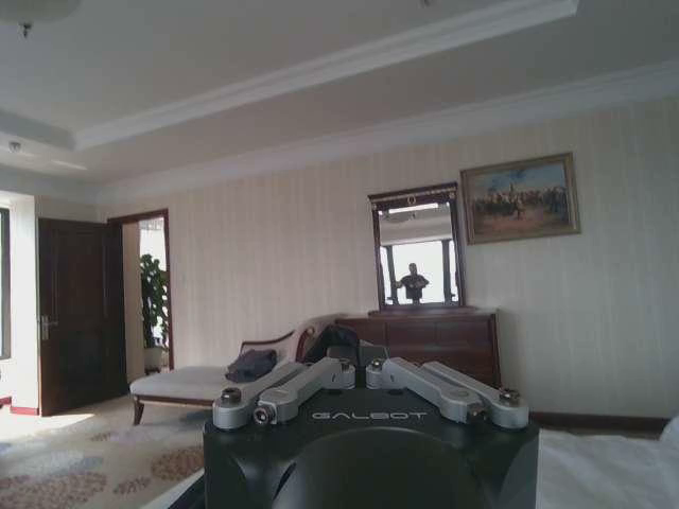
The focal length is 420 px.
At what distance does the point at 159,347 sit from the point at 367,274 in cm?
286.6

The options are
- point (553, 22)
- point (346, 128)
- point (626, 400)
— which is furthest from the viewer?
point (346, 128)

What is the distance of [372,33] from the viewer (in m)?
2.47

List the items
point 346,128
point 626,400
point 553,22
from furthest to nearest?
point 346,128, point 626,400, point 553,22

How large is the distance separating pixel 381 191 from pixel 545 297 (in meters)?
1.55

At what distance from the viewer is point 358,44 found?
8.428 ft

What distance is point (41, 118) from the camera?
327.6 centimetres

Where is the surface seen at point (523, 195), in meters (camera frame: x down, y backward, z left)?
(-0.473, -3.156, -1.437)

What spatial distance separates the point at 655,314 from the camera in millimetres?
2812

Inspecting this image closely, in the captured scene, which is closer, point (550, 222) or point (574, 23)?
point (574, 23)

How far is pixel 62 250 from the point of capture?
14.580 ft

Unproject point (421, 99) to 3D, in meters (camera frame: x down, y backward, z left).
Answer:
(-1.201, -3.139, -0.657)

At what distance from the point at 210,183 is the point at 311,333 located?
218.2 cm

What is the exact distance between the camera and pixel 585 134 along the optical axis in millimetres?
3017

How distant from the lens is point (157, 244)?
4699 mm

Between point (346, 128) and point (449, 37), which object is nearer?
point (449, 37)

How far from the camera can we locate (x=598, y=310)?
2.94 meters

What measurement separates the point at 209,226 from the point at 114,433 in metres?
2.07

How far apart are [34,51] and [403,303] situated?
3010mm

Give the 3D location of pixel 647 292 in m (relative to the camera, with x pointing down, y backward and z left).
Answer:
(0.238, -2.834, -2.150)

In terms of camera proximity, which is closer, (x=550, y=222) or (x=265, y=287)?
(x=550, y=222)

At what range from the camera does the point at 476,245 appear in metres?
3.28

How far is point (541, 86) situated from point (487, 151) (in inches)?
22.76
